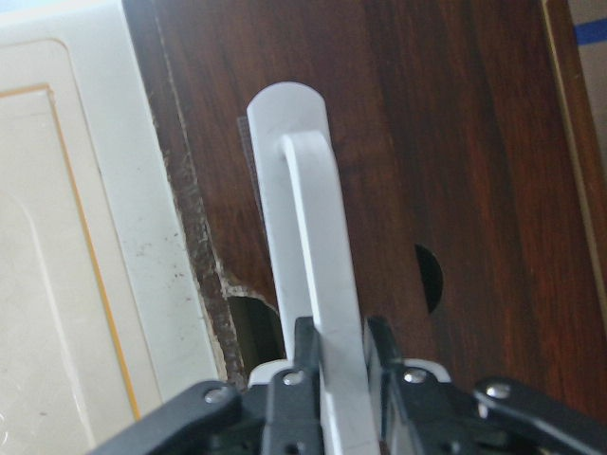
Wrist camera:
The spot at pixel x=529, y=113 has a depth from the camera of 214 millimeters.
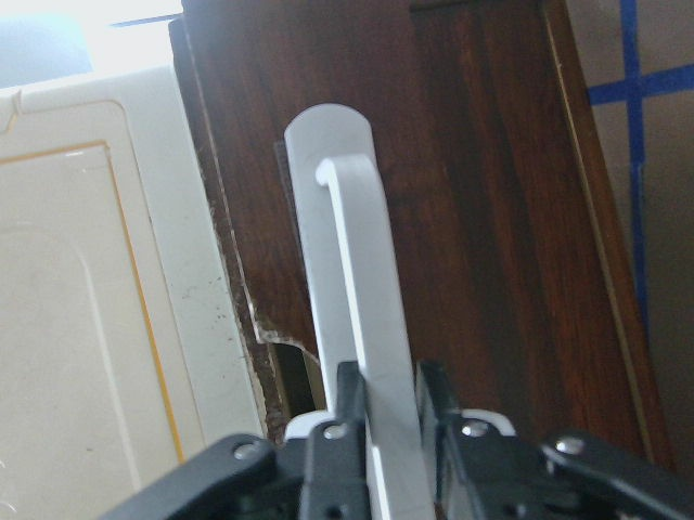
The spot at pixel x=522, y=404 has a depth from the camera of 259 millimeters.
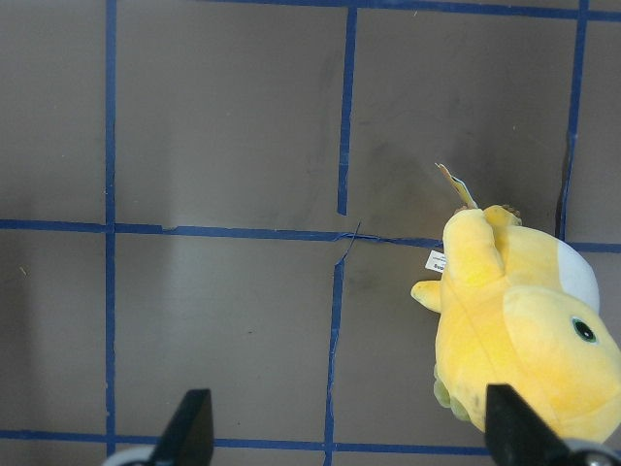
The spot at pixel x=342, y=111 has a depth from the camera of 464 millimeters.
